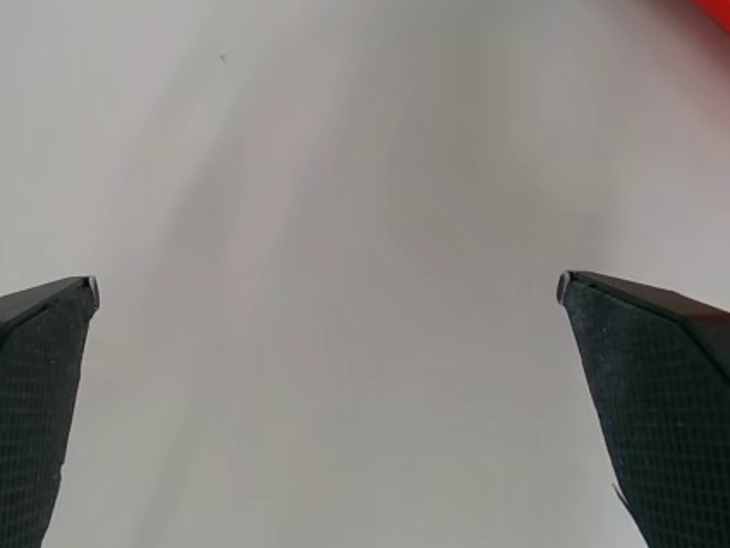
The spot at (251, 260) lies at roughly 185 millimeters from the camera.
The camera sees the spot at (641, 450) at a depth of 85 millimeters.
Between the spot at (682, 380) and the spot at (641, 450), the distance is 13 millimeters.
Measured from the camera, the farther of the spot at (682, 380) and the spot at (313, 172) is the spot at (313, 172).
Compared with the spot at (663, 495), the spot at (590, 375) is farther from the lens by 21 millimeters.
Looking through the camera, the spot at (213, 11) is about 219 millimeters away.
